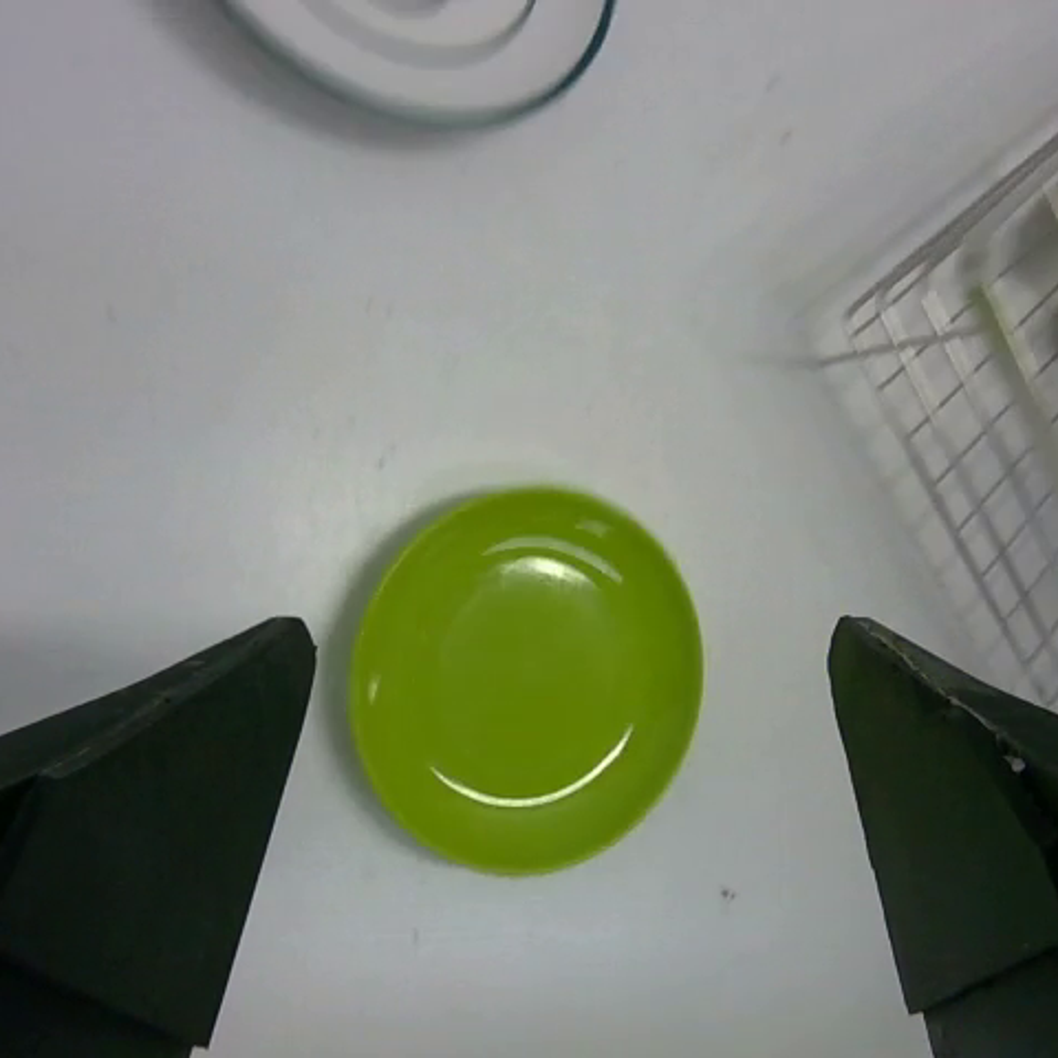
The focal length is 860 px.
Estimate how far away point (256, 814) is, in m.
0.126
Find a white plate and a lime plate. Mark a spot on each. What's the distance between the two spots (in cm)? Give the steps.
White plate: pixel (428, 60), depth ≈ 32.0 cm
Lime plate: pixel (527, 684), depth ≈ 33.9 cm
Gap across the image ≈ 23.9 cm
Depth gap = 33.9 - 32.0 = 1.9 cm
Distance = sqrt(gap across the image^2 + depth gap^2) = sqrt(23.9^2 + 1.9^2) = 24.0 cm
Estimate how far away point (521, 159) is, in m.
0.354
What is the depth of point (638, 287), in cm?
37.9
